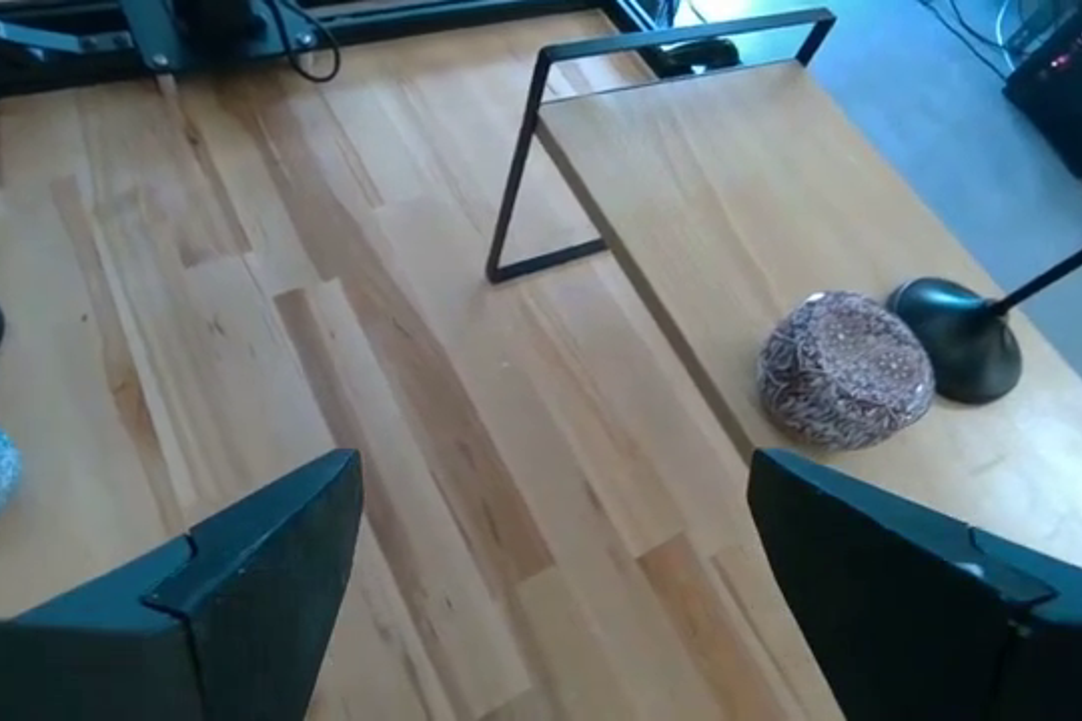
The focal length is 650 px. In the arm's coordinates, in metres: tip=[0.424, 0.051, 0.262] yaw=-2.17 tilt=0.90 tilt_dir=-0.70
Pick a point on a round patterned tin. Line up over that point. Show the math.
Round patterned tin: at (844, 367)
Going straight down, the gripper lands at: (456, 655)
Gap right in the picture ≈ 0.132 m
Gap up in the picture ≈ 0.085 m
Picture right, in the arm's axes = (cos(yaw), sin(yaw)) = (cos(-2.17), sin(-2.17)) = (-0.564, -0.826)
Picture up, in the arm's axes = (-sin(yaw), cos(yaw)) = (0.826, -0.564)
Move = gap right × picture right + gap up × picture up = 0.132 × (-0.564, -0.826) + 0.085 × (0.826, -0.564) = (-0.004, -0.157) m
Target = tip + move = (0.424, 0.051) + (-0.004, -0.157) = (0.420, -0.106) m
Distance to move = √((-0.004)² + (-0.157)²) = 0.157 m
Lined up before moving (within 0.02 m)? 0.157 ≥ 0.02, so no
